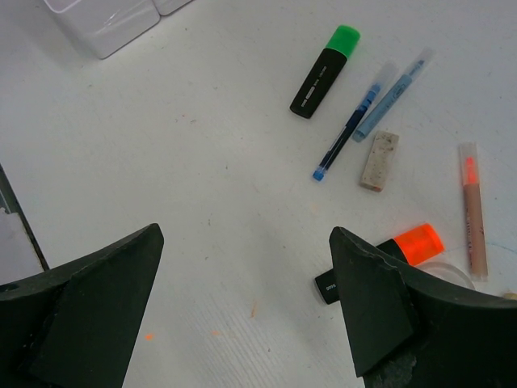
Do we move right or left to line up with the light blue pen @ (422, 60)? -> Right, as far as I can tell.
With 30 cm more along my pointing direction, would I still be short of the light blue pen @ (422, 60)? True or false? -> false
